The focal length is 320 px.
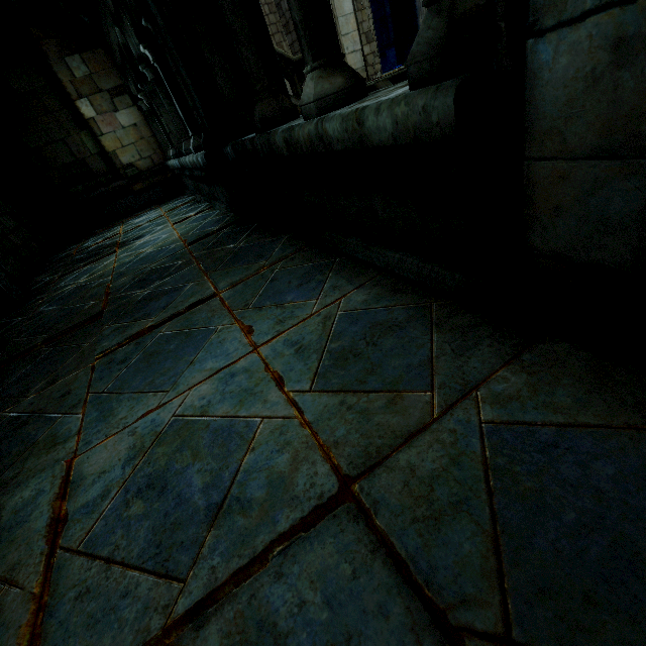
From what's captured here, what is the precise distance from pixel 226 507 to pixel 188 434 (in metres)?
0.44

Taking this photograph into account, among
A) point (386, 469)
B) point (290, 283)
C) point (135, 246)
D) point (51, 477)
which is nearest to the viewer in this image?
point (386, 469)

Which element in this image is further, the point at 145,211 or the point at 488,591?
the point at 145,211

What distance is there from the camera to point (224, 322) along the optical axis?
213 cm

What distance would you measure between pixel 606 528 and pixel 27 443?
2.47 meters

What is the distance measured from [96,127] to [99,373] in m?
8.71

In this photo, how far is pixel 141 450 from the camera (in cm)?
142

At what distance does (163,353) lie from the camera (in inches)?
81.3

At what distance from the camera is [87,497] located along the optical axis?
1312 millimetres

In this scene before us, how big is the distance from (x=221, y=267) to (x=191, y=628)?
2.52 meters

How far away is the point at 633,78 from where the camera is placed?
29.8 inches

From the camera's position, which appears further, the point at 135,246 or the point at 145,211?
the point at 145,211

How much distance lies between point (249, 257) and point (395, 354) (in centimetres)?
194

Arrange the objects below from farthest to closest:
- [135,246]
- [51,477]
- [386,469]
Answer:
[135,246] → [51,477] → [386,469]

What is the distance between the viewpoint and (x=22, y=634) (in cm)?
93

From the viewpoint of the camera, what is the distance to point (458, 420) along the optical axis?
1.03 metres

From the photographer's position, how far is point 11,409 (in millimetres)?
2133

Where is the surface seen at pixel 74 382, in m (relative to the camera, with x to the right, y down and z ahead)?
(-1.66, 0.39, 2.15)

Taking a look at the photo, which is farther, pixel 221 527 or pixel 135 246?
pixel 135 246

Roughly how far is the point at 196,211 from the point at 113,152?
452cm

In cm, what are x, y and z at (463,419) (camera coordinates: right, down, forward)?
(45, 31, 102)

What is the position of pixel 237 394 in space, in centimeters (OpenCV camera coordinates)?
(-40, 33, 152)

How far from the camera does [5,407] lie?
7.36ft
